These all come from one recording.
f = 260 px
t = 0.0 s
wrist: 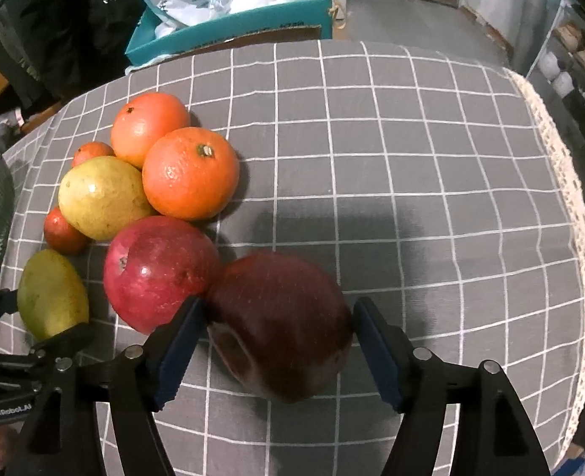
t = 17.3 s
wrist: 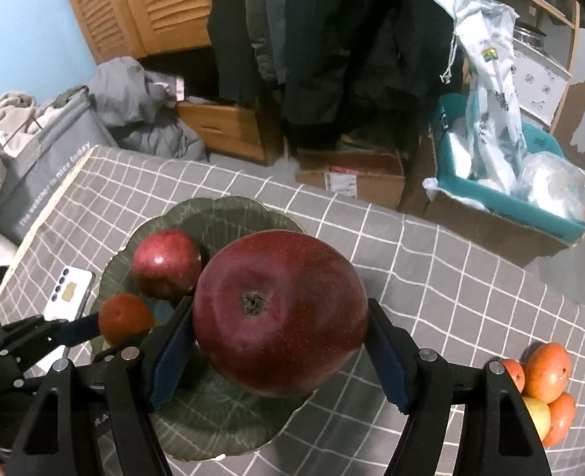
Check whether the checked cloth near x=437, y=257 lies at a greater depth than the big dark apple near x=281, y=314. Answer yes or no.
yes
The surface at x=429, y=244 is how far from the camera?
23.2 centimetres
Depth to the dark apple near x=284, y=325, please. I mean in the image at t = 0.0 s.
8.4 centimetres
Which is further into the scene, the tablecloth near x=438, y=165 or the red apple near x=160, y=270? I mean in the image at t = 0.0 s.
the tablecloth
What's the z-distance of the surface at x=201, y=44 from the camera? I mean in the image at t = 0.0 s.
31.0 centimetres
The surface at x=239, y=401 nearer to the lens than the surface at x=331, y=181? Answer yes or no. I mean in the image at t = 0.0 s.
yes
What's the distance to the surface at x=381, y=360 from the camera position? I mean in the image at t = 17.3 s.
8.3 centimetres
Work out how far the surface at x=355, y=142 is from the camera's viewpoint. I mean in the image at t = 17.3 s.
71.0 centimetres
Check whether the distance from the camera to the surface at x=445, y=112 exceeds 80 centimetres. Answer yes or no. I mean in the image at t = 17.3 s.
no
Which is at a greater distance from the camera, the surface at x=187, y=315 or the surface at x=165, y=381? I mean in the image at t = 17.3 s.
the surface at x=187, y=315
